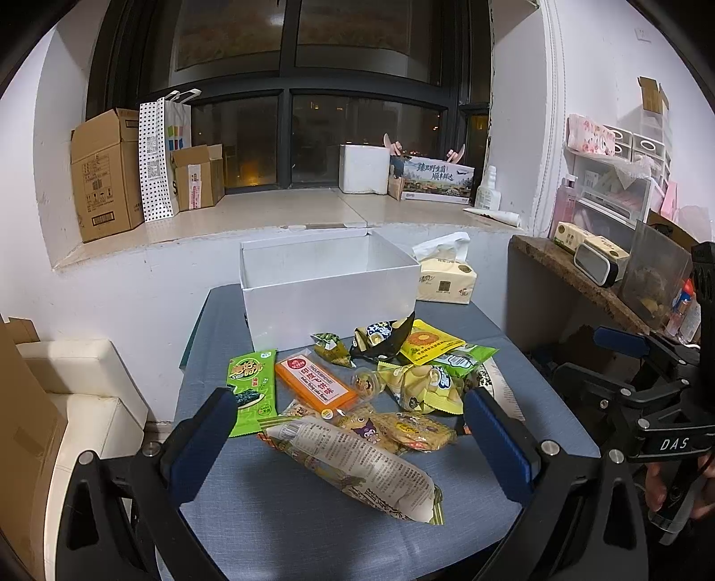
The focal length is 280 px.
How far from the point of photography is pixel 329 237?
1.870ft

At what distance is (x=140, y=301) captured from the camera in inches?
21.72

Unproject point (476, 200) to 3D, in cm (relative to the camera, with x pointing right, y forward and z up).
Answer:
(45.9, 88.7, 40.2)

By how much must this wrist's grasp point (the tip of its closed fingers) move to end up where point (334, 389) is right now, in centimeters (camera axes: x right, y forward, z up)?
(-2.3, 21.0, -6.7)

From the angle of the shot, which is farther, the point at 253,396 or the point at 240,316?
the point at 240,316

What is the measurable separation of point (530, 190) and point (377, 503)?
0.913 metres

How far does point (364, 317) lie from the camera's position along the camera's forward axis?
0.453 meters

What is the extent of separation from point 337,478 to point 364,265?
1.615 feet

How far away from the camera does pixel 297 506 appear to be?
22.6cm

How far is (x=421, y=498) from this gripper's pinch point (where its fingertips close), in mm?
155

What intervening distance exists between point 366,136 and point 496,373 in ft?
3.419

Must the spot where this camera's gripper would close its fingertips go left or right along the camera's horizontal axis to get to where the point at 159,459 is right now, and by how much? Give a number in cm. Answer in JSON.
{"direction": "left", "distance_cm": 5.8}

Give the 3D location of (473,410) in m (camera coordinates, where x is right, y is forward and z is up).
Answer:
(0.050, 0.100, -0.042)

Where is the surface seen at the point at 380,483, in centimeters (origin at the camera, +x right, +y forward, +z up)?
(2.5, 20.9, -15.5)

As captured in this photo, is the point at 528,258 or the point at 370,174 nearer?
the point at 528,258

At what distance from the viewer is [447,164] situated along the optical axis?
856 millimetres

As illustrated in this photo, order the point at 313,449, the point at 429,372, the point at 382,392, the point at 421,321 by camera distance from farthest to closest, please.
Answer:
the point at 421,321 > the point at 382,392 > the point at 429,372 > the point at 313,449

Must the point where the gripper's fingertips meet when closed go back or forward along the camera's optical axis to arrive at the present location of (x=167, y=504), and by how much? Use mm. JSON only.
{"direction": "back", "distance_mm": 88}

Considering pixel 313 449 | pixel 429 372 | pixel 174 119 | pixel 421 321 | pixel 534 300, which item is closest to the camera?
pixel 313 449

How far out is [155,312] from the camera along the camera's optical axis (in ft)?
1.907

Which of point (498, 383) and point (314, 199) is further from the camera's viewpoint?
point (314, 199)

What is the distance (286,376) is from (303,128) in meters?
0.983

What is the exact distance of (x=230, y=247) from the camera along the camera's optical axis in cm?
55.5

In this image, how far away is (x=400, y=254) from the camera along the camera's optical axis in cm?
49.9

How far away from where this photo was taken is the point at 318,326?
1.402 feet

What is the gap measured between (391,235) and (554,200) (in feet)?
1.999

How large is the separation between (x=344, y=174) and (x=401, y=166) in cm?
20.0
